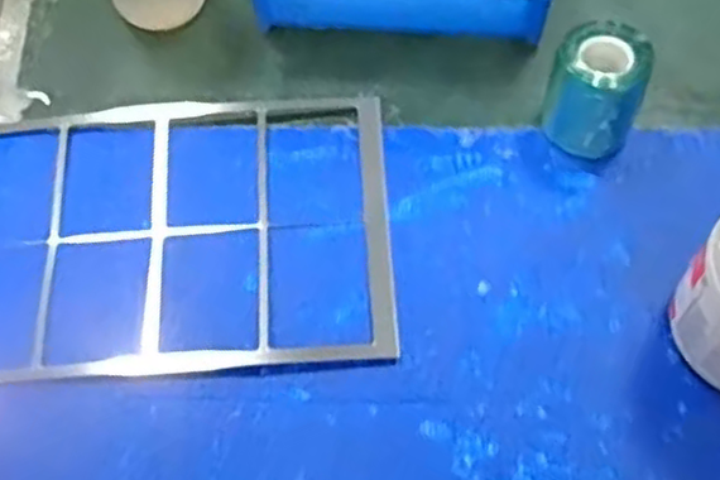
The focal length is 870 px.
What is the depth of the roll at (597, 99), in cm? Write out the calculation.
Edges: (616, 23), (575, 158)
Actual size ≈ 9.0 cm
Apparent size = √((616 - 575)² + (158 - 23)²) = 141 px
Depth = focal length · actual size / apparent size = 870 · 9.0 / 141 = 55.5 cm
